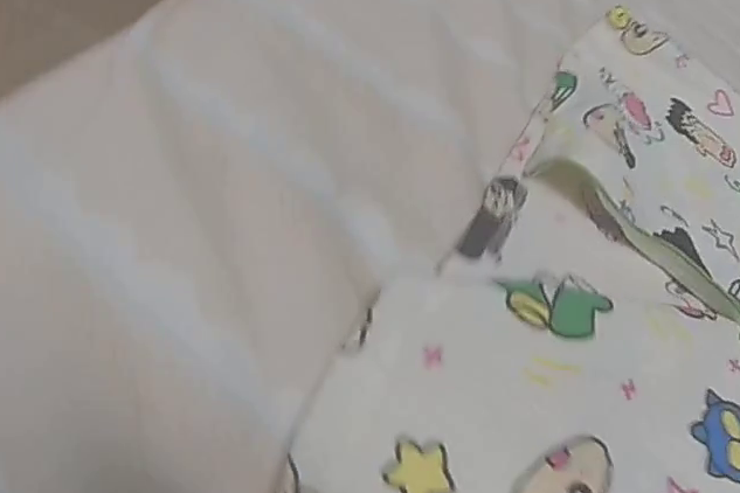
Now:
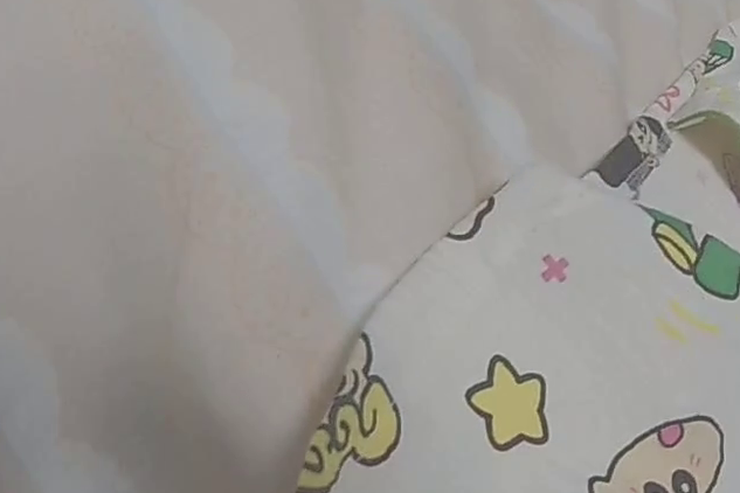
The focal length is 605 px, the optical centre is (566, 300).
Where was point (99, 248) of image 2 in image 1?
[81, 440]
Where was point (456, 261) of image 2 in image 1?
[353, 372]
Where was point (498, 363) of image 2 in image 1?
[403, 443]
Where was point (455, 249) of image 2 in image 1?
[350, 362]
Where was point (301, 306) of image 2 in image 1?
[241, 441]
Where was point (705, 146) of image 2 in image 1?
[560, 184]
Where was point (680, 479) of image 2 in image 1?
[576, 491]
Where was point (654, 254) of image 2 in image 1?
[512, 321]
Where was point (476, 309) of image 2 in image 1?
[376, 406]
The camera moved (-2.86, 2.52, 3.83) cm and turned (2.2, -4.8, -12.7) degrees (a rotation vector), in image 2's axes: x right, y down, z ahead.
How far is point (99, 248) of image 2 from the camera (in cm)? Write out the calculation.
In image 1: (81, 440)
Lens distortion: too large to triangulate
Depth ≈ 10.5 cm
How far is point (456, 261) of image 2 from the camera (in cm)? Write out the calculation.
In image 1: (353, 372)
Lens distortion: too large to triangulate
Depth ≈ 15.3 cm
